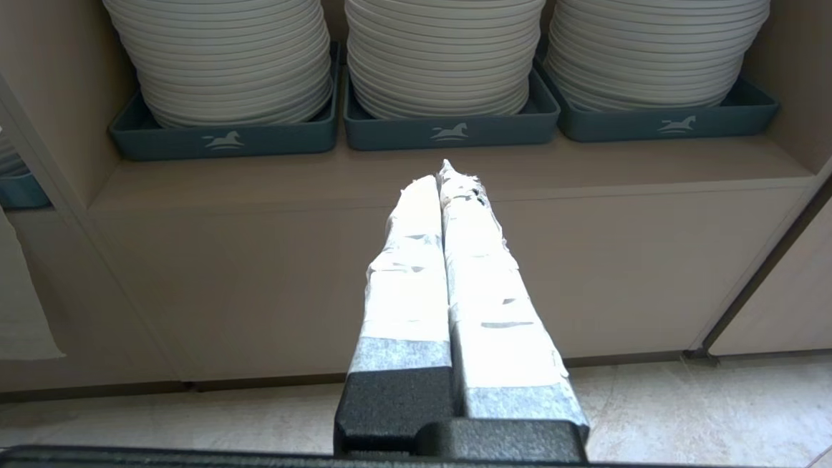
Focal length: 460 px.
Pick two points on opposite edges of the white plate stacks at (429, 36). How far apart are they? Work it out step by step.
Actual size ~ 22.0 cm
Endpoints: (348, 36), (539, 36)
Apparent size = 539 - 348 = 191 px
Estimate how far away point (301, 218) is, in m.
0.494
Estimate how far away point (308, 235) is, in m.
0.509
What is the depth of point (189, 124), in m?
0.521
